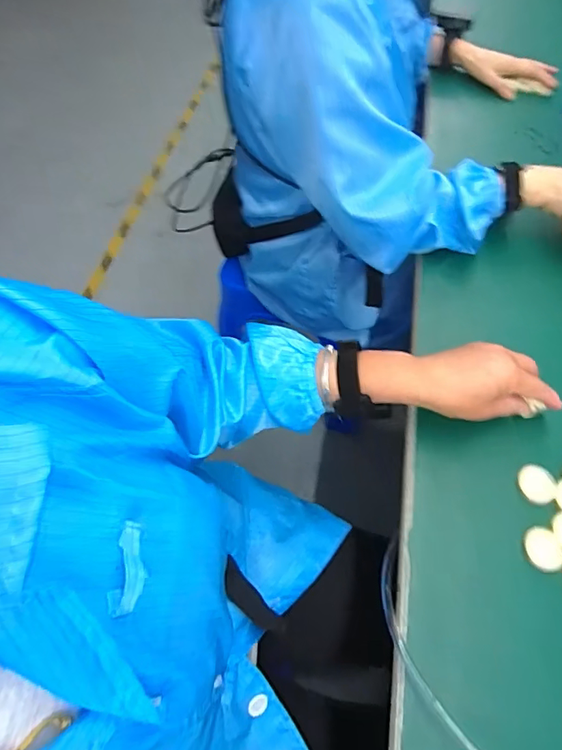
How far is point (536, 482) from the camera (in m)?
0.442
